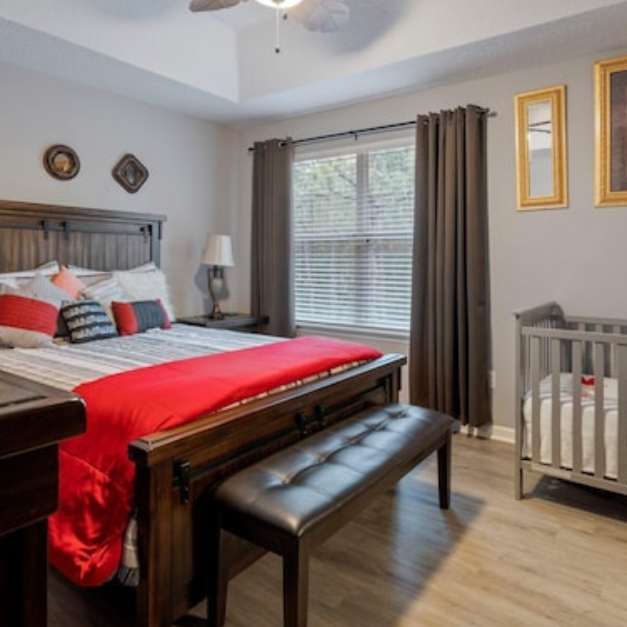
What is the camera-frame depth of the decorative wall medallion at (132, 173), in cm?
397.1
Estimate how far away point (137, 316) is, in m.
3.359
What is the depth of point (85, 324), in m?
3.047
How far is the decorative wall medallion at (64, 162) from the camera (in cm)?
354.5
